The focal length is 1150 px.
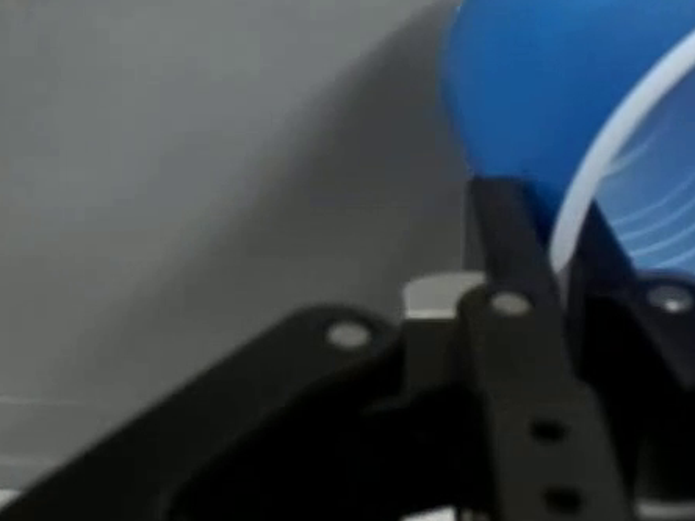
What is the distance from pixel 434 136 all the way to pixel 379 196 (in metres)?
0.023

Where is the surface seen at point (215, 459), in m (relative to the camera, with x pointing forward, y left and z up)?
(0.104, 0.012, -0.017)

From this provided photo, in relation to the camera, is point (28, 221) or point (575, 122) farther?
point (28, 221)

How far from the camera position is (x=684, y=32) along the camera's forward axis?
0.469 ft

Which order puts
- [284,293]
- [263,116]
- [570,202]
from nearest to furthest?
[570,202] → [263,116] → [284,293]

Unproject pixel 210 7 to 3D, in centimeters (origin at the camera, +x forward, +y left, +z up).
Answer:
(28.9, 3.5, 6.5)

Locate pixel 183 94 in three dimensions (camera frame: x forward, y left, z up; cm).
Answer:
(30.0, 4.3, 4.4)

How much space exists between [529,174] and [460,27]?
0.288 ft

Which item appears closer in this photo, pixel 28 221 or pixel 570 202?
pixel 570 202

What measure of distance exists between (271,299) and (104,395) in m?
0.057

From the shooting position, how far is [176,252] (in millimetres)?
323

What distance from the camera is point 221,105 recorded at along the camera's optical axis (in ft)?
0.997

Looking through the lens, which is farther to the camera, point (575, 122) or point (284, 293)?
point (284, 293)

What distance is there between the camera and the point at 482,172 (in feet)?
0.640

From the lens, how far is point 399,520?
0.429ft

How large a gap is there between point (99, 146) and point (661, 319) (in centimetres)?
20.5

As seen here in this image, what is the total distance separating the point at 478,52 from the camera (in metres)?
0.220

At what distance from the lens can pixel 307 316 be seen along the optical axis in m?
0.125

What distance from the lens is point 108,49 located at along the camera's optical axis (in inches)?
11.41

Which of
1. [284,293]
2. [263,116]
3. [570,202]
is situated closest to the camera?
[570,202]

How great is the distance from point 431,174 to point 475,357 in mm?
212

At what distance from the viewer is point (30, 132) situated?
297mm

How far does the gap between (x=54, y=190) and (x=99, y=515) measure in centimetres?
22.0
